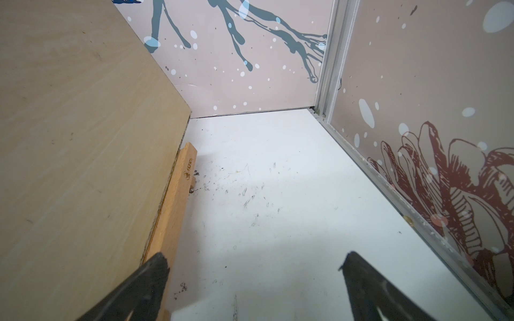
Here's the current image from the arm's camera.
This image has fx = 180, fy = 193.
[request] how far sideways is the smooth plywood board at pixel (95, 111) from the tool tip
[reply] Left: 0.140 meters.
[request] Along the gripper's forward direction, how far do the fingertips have left to the smooth plywood board at pixel (95, 111)?
[reply] ~0.092 meters.
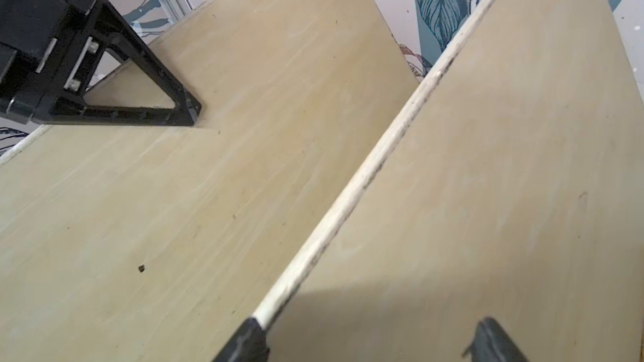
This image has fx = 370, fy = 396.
[request] how far sideways is the smooth plywood board at pixel (19, 348) from the tool tip
[reply] Left: 0.183 meters.
[request] Along the gripper's forward direction, how far do the fingertips have left to the smooth plywood board at pixel (19, 348)?
[reply] ~0.059 meters.
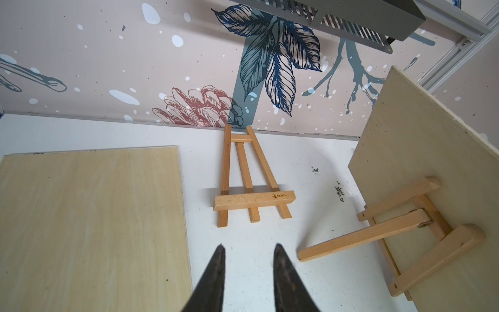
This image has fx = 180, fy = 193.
[request] how far sideways is the board at pixel (416, 142) from the tool tip
[reply] Right: 0.258 meters.
[request] Along the gripper's forward direction, how far do the fingertips have left to the board at pixel (416, 142)?
[reply] ~0.184 meters.
